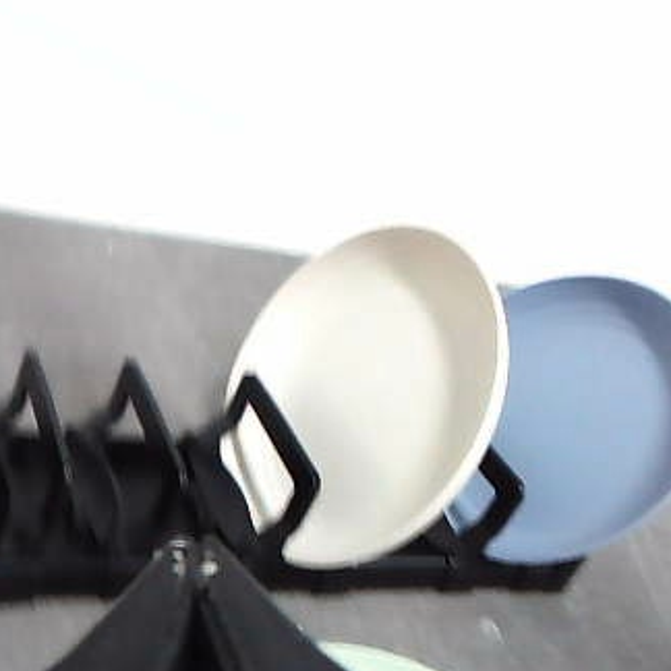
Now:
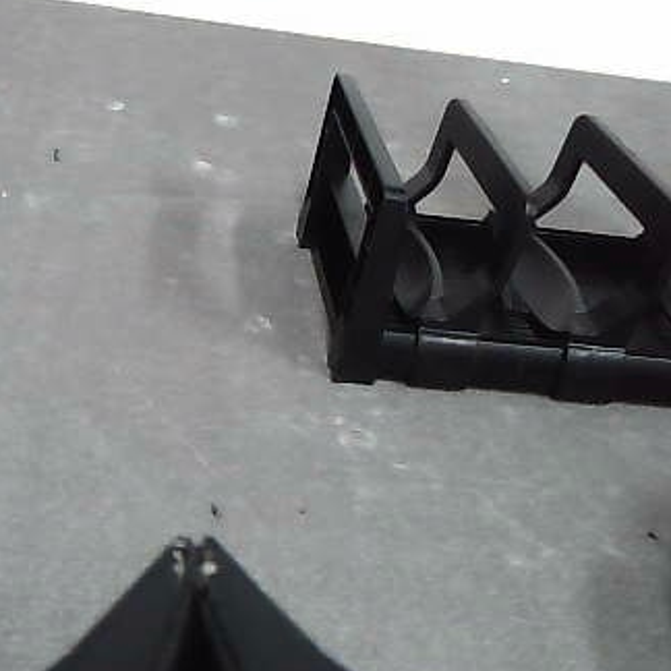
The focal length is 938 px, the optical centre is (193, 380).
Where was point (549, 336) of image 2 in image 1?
[96, 552]
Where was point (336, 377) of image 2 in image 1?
out of view
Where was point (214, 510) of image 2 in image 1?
out of view
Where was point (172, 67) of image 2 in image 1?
out of view
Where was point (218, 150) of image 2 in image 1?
out of view
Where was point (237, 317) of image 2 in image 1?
out of view
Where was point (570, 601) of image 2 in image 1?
out of view
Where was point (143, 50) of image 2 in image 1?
out of view
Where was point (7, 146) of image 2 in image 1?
out of view
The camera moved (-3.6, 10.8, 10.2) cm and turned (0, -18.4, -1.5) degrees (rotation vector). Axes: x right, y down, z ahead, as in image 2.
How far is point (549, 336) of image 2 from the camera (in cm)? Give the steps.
In image 1: (96, 552)
Lens distortion: small
Corrected for the turn = (96, 552) rotated by (0, 18.4, 1.5) degrees = (396, 556)
Disparity in y = 556 - 336 = 220 px
Pixels from centre = 556 - 380 = 176 px
Depth = (focal length * move down - pixels from centre * move ahead) / disparity = (938 * 10.8 - 176 * 10.2) / 220 = (10130.4 - 1795.2) / 220 = 8335.2 / 220 = 37.9 cm
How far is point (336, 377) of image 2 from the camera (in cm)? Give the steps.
In image 1: out of view, so can't triangulate
Depth by eye ≈ 36.2 cm
